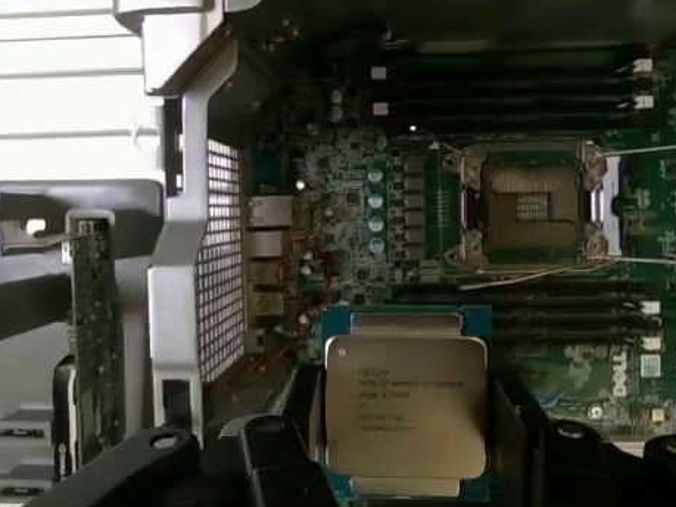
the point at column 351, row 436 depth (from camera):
13.8 cm.
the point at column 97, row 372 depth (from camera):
32.8 cm.
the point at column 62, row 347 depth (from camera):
38.1 cm.
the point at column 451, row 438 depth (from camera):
13.5 cm.
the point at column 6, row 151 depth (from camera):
38.6 cm.
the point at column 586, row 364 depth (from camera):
34.0 cm.
